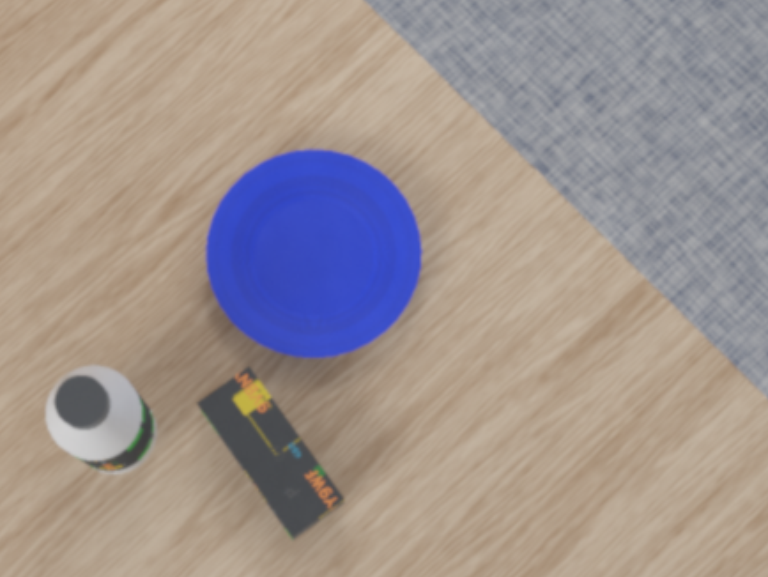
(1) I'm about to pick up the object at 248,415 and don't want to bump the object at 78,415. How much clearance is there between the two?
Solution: 3.1 centimeters
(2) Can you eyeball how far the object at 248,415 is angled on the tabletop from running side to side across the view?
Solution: 54°
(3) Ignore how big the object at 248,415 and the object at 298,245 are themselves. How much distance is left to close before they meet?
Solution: 1.9 centimeters
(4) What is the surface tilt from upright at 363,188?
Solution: 70°
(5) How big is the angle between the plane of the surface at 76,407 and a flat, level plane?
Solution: 0°
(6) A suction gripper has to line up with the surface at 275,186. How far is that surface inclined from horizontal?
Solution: 22°
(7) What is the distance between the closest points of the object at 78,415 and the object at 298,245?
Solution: 7.7 centimeters
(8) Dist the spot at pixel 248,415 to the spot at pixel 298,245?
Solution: 12.9 centimeters
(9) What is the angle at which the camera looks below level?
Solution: 75°
